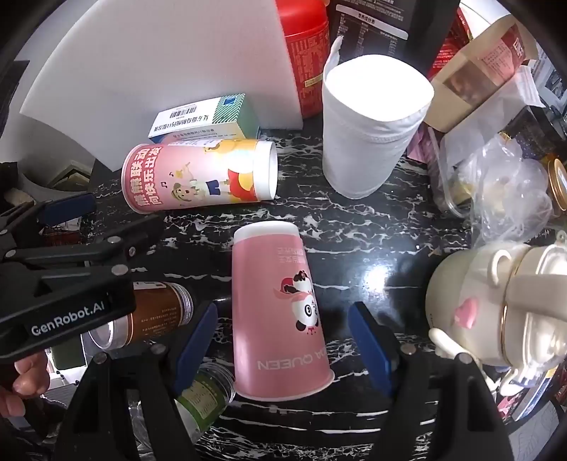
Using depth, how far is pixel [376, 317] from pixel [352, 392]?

roughly 9.3 centimetres

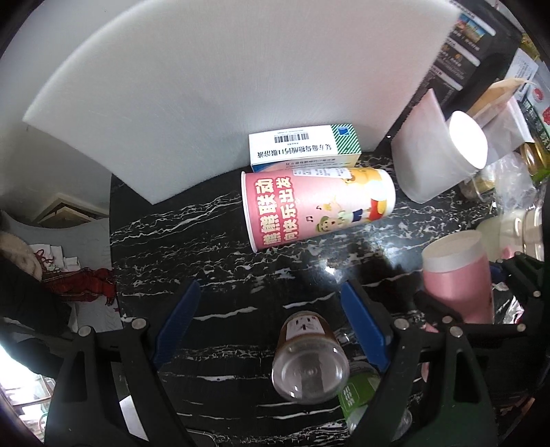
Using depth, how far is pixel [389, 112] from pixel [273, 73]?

roughly 14.1 centimetres

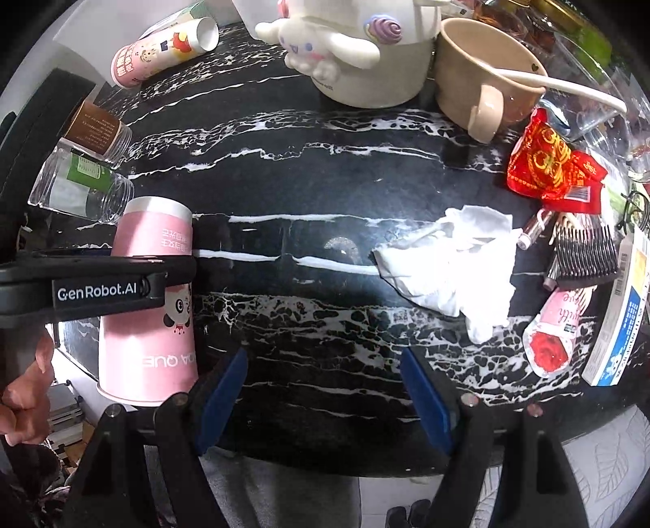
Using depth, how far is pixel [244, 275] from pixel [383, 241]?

roughly 10.6 centimetres

